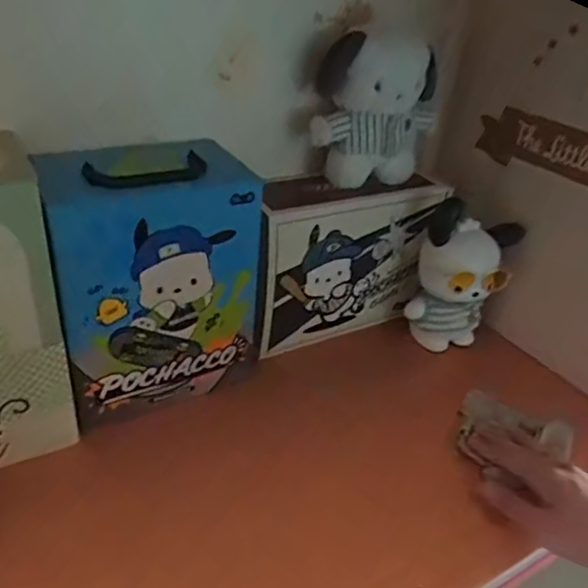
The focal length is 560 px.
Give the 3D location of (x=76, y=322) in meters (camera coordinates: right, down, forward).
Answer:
(-0.193, 0.025, 0.497)

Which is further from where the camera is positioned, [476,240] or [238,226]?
[476,240]

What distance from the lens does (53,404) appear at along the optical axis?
517mm

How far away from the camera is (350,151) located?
63.4 cm

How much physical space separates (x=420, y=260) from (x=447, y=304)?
63mm

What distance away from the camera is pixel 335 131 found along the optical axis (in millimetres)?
624

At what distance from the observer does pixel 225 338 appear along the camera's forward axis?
596 mm

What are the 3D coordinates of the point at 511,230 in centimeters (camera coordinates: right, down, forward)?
(25.7, -7.5, 66.4)

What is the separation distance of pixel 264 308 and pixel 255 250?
0.304ft

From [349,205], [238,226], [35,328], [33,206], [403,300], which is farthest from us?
[403,300]

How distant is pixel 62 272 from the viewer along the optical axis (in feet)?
1.57

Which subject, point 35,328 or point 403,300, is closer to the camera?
point 35,328

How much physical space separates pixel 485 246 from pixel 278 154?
0.916ft

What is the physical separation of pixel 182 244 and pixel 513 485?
381 mm

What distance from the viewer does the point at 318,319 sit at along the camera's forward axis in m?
0.69

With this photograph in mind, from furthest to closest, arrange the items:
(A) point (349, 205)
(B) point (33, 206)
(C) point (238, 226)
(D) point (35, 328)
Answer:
(A) point (349, 205) > (C) point (238, 226) > (D) point (35, 328) > (B) point (33, 206)

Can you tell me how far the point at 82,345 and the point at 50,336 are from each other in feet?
0.13

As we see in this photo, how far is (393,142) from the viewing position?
628mm

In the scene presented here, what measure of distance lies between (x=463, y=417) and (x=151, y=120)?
1.908 ft

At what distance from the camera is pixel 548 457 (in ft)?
1.73

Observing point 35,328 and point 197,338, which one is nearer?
point 35,328

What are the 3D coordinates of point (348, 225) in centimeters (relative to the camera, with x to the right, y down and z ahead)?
(6.1, -7.7, 62.9)

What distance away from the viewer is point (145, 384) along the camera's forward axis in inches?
22.56
